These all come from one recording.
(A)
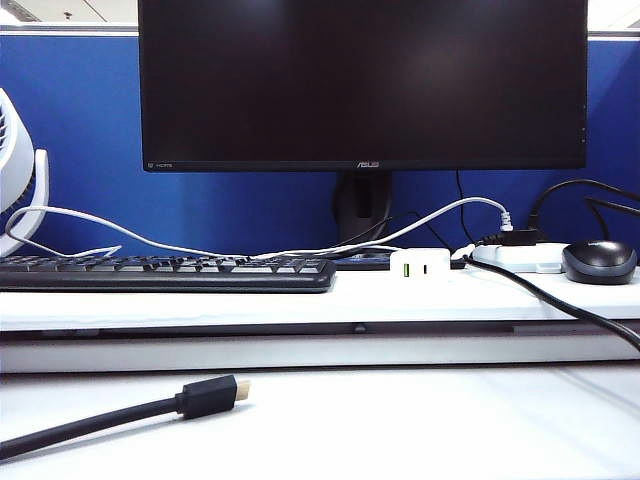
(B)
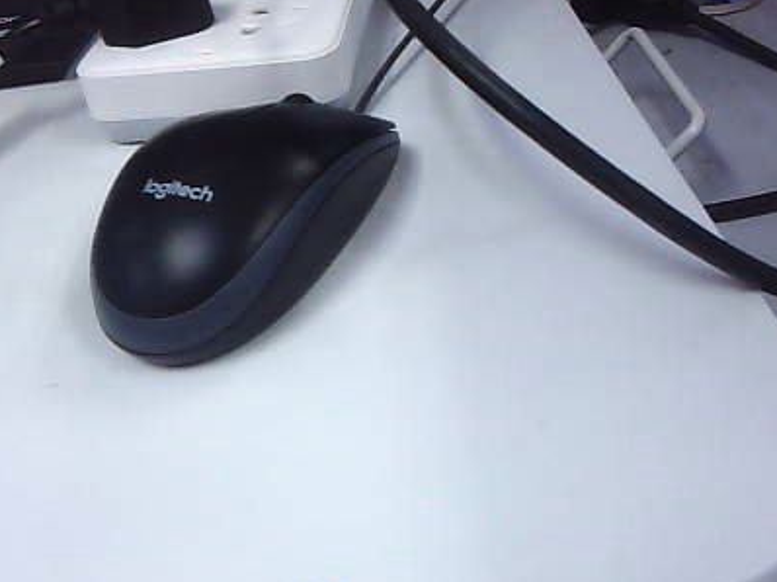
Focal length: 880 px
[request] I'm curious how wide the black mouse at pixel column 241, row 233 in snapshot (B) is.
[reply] 5.8 cm.
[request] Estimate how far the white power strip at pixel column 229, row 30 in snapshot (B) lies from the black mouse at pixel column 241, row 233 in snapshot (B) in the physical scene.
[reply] 12.0 cm.
